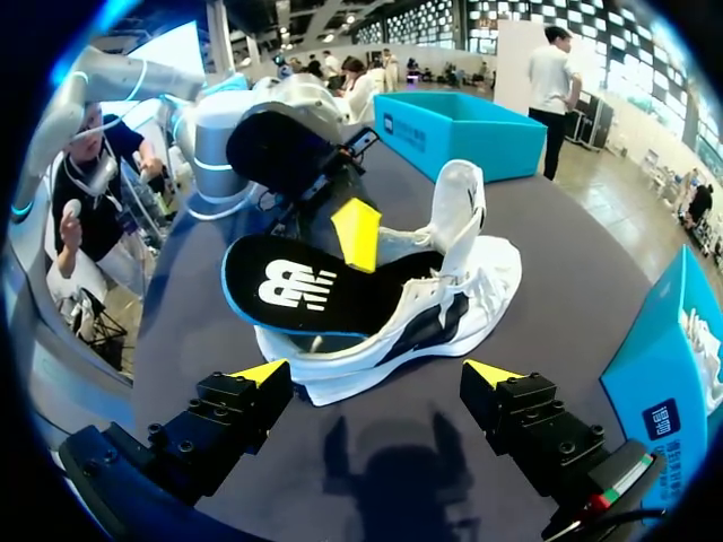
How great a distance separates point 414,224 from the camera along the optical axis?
36.3 cm

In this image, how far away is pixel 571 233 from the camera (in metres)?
0.338

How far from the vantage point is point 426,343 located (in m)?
0.199

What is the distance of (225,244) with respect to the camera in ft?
1.223

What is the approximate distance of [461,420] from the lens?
18.9 centimetres

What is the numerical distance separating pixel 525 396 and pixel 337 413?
0.191m

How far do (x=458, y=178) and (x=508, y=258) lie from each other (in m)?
0.130

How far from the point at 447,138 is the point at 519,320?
1.003 feet

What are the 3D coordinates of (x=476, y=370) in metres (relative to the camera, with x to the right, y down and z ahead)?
(0.043, 0.041, 0.092)

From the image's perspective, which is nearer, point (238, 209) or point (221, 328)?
point (221, 328)

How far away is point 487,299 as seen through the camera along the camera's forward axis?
8.17 inches

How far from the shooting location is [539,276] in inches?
11.20

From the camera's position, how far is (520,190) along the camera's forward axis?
424mm

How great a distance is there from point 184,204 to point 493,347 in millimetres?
820

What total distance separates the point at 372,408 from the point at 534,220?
0.405 meters

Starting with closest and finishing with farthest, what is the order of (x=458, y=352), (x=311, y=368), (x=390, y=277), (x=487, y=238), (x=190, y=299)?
(x=311, y=368) → (x=390, y=277) → (x=458, y=352) → (x=487, y=238) → (x=190, y=299)

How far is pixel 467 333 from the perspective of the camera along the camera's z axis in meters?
0.212

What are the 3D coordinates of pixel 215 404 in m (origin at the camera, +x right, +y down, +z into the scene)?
(-0.050, 0.039, 0.053)

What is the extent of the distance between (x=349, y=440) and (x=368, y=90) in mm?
2246

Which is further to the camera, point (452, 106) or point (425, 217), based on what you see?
point (452, 106)

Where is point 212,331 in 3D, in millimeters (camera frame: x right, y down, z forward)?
(-225, 74, 263)

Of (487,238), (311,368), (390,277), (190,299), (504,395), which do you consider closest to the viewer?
(504,395)

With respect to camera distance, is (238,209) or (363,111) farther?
(363,111)
